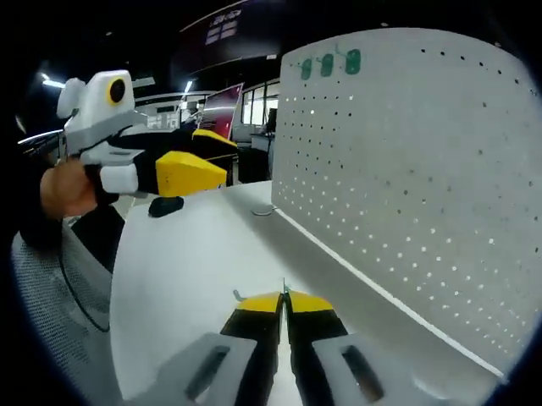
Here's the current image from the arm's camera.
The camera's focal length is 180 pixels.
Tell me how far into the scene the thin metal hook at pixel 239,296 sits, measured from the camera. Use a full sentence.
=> The estimated depth of the thin metal hook at pixel 239,296 from the camera is 21.4cm.
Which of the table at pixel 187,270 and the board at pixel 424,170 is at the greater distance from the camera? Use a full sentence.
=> Of the table at pixel 187,270 and the board at pixel 424,170, the one farther from the camera is the table.
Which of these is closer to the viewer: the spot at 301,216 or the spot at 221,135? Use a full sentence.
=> From the camera's viewpoint, the closer of the spot at 301,216 and the spot at 221,135 is the spot at 301,216.
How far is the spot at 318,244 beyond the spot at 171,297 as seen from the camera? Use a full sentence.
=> The depth of the spot at 318,244 minus the depth of the spot at 171,297 comes out to 13.6cm.
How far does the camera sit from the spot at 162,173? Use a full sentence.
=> In camera coordinates, the spot at 162,173 has a depth of 9.8cm.
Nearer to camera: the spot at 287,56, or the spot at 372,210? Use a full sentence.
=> Between the spot at 287,56 and the spot at 372,210, the one more in the foreground is the spot at 372,210.
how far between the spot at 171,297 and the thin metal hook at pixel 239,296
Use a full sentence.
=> The distance separating the spot at 171,297 and the thin metal hook at pixel 239,296 is roughly 9.8cm.
